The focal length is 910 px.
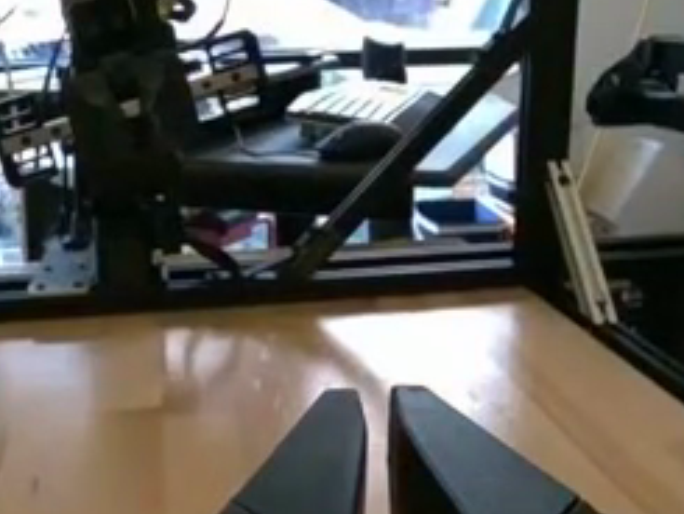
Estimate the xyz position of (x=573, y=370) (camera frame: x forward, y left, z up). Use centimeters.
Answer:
(64.5, -16.1, -8.0)

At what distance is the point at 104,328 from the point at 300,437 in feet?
2.161

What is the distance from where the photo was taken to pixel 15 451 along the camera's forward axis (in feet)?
1.700

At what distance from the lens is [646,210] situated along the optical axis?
11.741 ft

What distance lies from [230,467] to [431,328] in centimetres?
26.4

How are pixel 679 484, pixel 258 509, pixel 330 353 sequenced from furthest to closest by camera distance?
pixel 330 353, pixel 679 484, pixel 258 509

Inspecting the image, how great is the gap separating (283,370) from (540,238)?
0.960 feet

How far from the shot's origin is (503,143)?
871 millimetres

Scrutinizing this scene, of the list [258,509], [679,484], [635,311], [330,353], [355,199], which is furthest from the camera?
[635,311]

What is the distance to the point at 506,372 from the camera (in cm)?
63.8

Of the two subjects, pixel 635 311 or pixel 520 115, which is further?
pixel 635 311

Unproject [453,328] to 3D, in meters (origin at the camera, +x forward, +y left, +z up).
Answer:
(0.725, -0.087, -0.057)

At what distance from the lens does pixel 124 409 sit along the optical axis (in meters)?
0.575

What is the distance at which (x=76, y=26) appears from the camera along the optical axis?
59.7cm

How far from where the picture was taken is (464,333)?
2.332 ft

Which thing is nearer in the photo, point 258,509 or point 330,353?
point 258,509

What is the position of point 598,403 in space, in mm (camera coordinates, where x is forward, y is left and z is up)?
(589, -163, -94)

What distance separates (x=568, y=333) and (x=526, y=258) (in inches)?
4.83

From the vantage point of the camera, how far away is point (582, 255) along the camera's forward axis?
762 mm

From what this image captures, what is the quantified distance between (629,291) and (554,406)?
30.0 cm

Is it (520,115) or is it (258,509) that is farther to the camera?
(520,115)

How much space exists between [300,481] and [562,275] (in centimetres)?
74.8

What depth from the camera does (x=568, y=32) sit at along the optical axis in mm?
768
